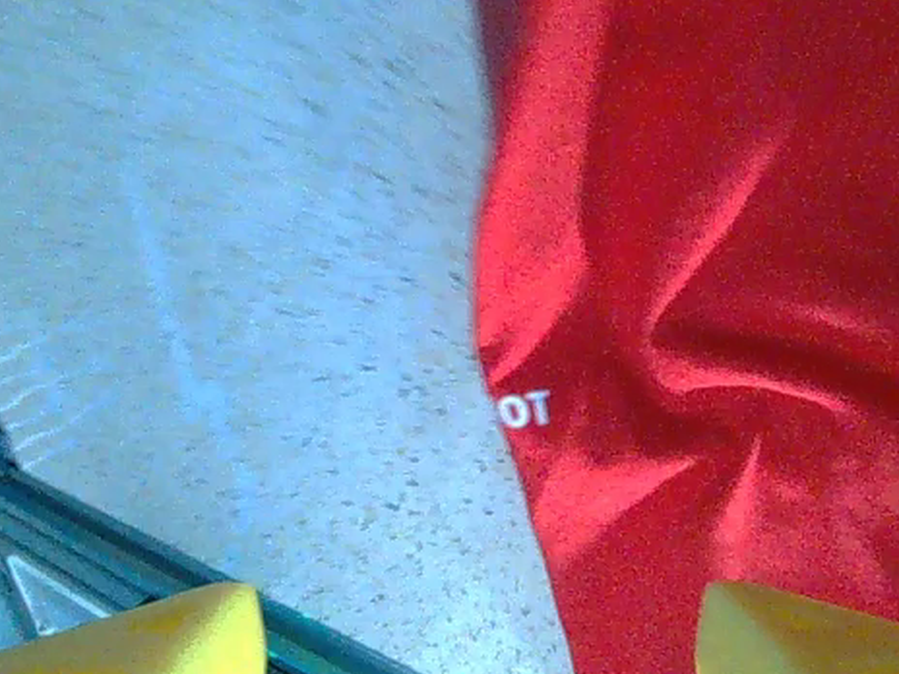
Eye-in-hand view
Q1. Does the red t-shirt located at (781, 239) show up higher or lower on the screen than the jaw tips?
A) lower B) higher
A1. B) higher

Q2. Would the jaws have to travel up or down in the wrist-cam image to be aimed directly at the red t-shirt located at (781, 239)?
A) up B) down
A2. A) up

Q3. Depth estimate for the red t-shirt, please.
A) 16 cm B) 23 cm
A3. A) 16 cm

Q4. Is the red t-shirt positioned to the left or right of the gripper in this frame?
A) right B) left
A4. A) right

